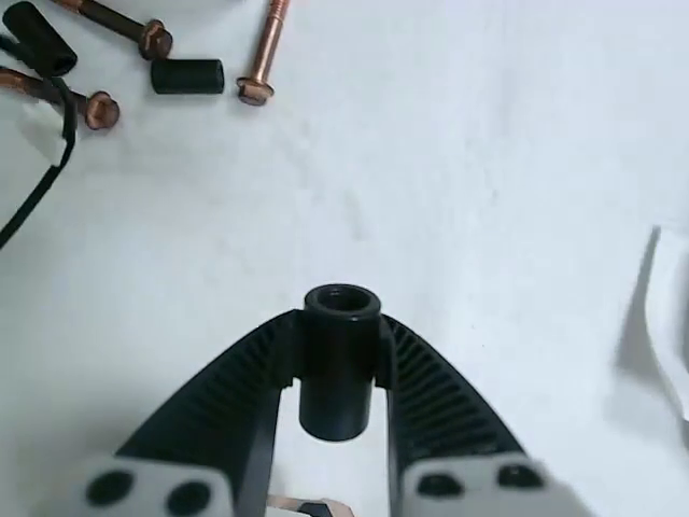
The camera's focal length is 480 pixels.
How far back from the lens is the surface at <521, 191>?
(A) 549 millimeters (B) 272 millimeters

B

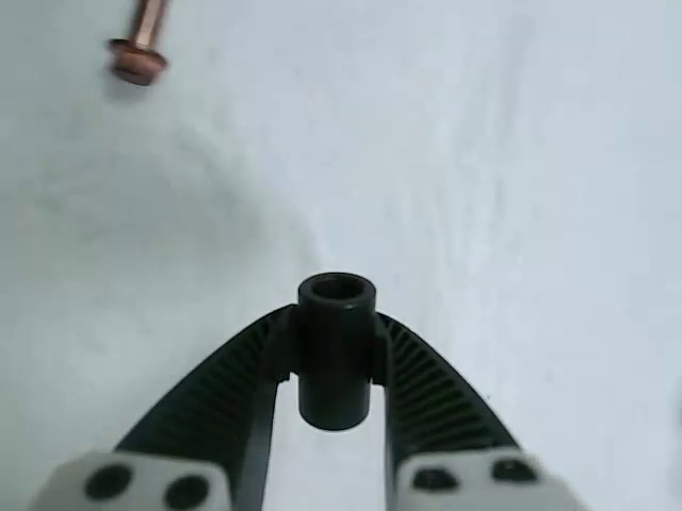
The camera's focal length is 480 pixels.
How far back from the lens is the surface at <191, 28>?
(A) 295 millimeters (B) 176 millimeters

B

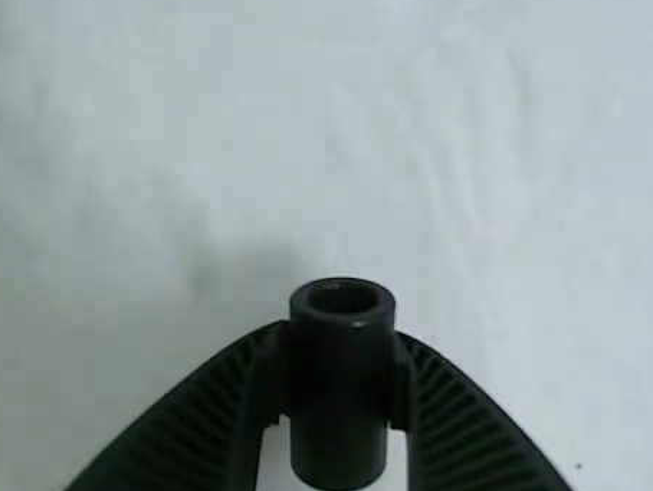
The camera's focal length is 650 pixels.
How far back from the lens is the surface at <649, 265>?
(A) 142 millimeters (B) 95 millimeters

A

